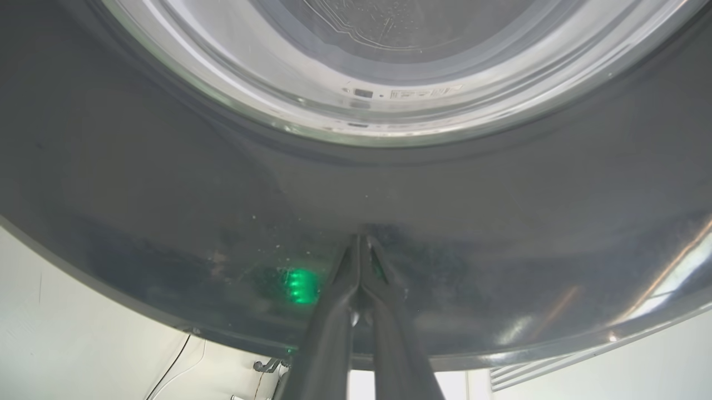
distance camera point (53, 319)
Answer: Estimated at 407 mm.
